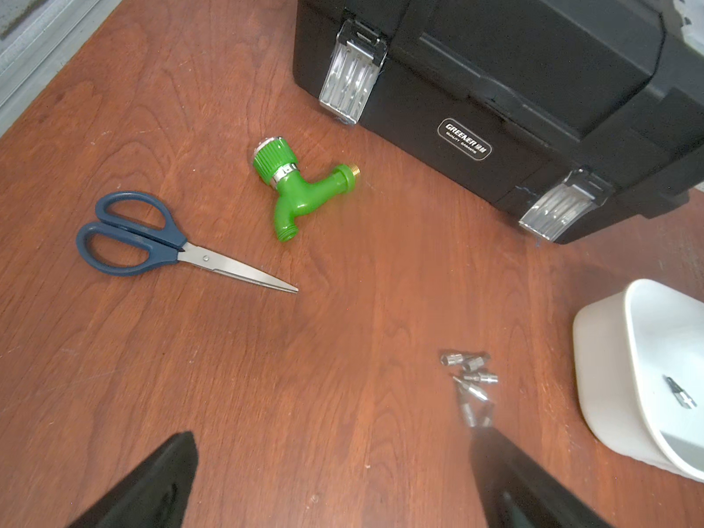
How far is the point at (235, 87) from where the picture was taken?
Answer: 12.5 inches
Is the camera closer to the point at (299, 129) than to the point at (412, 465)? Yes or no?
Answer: no
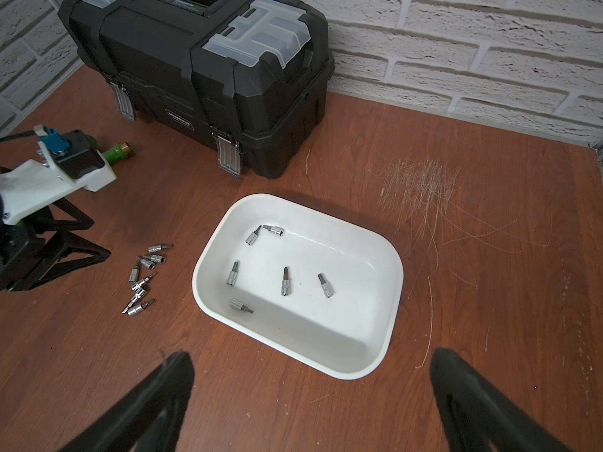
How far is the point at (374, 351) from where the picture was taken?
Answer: 11.3 inches
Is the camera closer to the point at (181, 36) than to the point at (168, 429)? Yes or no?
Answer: no
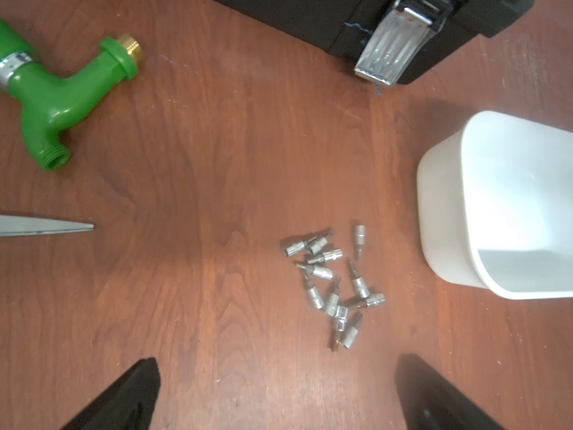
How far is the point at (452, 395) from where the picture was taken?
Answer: 2.8 inches
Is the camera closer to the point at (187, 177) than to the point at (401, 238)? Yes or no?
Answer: yes
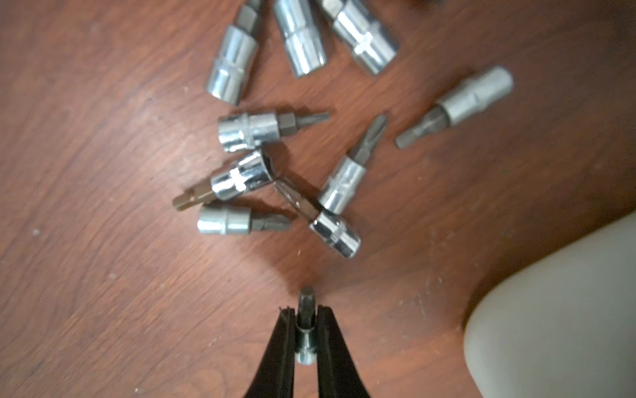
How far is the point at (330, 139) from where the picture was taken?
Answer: 3.1 inches
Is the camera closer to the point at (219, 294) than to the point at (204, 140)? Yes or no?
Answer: no
